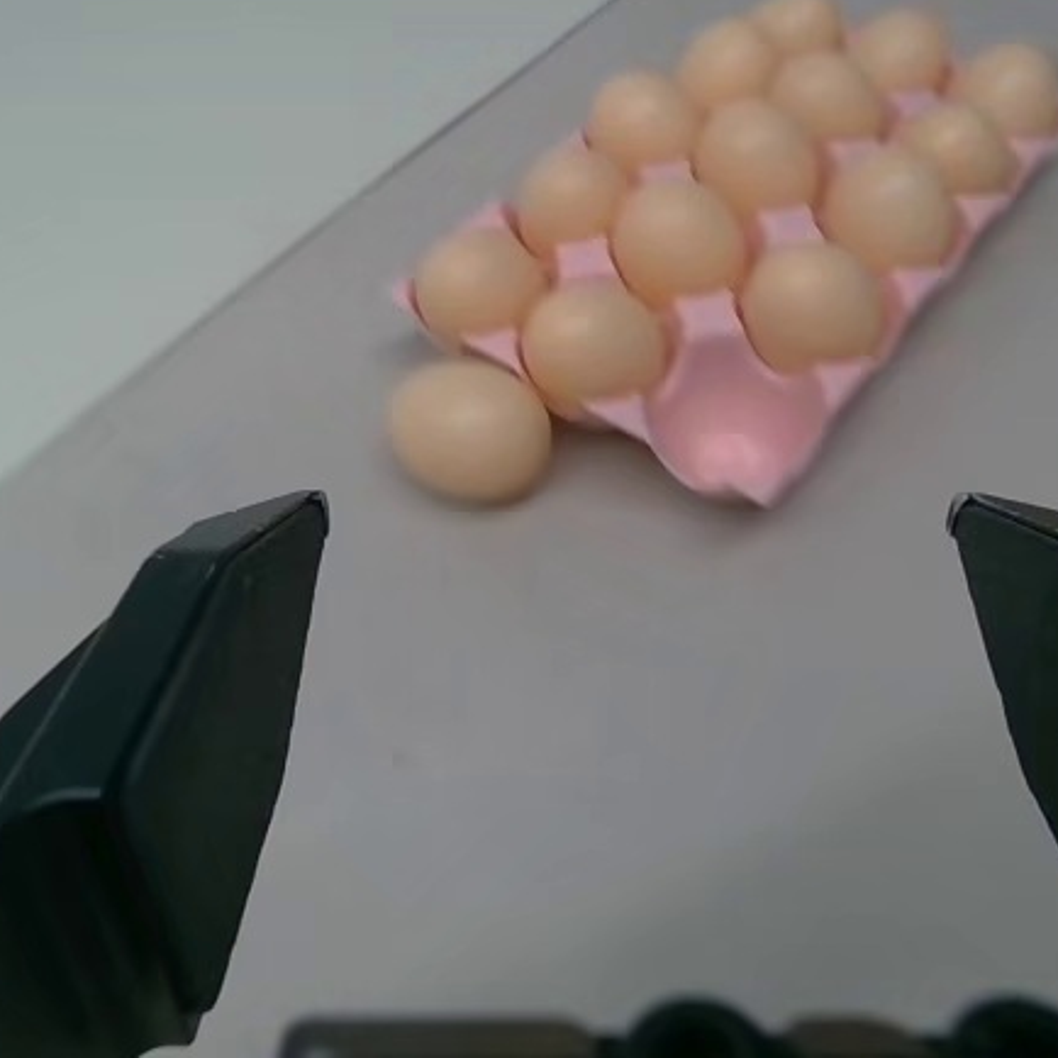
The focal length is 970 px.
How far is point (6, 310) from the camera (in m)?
0.340
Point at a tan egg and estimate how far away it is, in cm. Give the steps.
Pixel: (469, 430)
Endpoints: (388, 431), (549, 431)
Size in the image = 549 - 388 = 161 px
Real size ~ 4.4 cm
Depth = focal length * real size / size in the image = 970 * 4.4 / 161 = 26.5 cm
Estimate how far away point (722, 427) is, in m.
0.276
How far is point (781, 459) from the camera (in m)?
0.263
